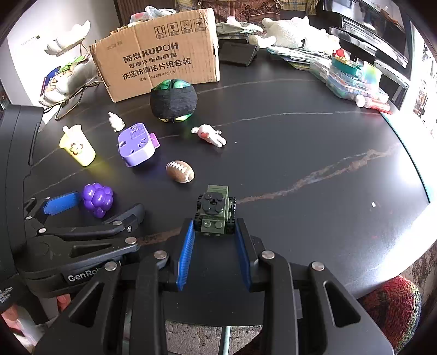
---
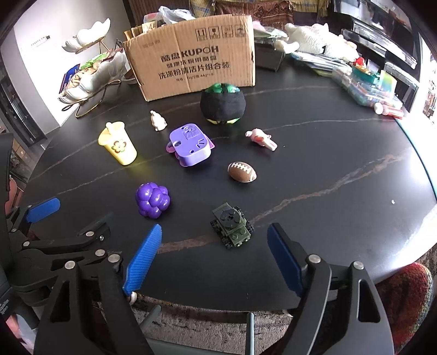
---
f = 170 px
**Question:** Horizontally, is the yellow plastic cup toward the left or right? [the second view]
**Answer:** Left.

